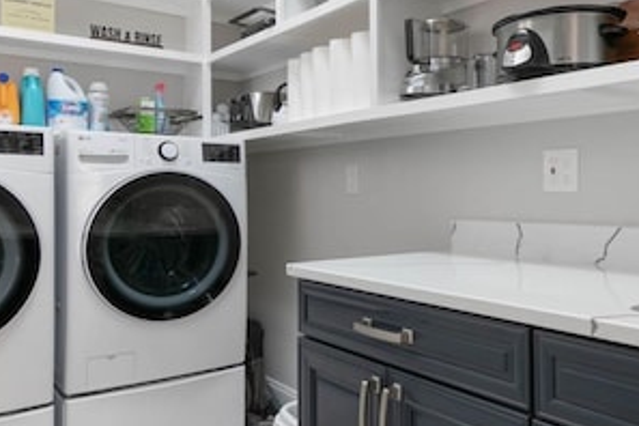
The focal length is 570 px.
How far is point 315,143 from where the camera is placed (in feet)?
8.50

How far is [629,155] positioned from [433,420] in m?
0.84

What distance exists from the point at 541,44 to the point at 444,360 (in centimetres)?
72

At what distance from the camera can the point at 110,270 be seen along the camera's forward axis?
2279 mm

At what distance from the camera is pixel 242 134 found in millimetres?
2496

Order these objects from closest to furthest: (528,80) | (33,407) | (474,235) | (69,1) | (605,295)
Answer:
(605,295) → (528,80) → (474,235) → (33,407) → (69,1)

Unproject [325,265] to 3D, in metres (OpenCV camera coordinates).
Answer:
(0.03, 0.14, 1.58)

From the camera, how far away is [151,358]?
2363 millimetres

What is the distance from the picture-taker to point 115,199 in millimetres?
2284

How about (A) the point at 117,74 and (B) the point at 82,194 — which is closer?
(B) the point at 82,194

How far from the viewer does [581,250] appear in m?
1.46

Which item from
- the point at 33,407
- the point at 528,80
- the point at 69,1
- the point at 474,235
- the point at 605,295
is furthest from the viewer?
the point at 69,1

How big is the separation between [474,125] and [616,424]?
1.17 m

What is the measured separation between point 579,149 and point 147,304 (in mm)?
1670

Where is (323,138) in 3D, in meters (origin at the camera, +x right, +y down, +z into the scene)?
(0.04, -0.31, 2.43)

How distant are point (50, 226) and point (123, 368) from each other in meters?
0.58

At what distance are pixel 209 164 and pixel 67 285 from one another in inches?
26.5

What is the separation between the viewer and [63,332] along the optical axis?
2293 millimetres

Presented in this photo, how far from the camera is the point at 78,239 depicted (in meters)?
2.23

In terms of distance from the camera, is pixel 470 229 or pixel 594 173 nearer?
pixel 594 173

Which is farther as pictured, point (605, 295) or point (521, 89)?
point (521, 89)

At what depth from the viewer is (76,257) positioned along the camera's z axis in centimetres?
223

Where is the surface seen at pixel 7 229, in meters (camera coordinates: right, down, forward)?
(-1.00, 0.05, 2.11)
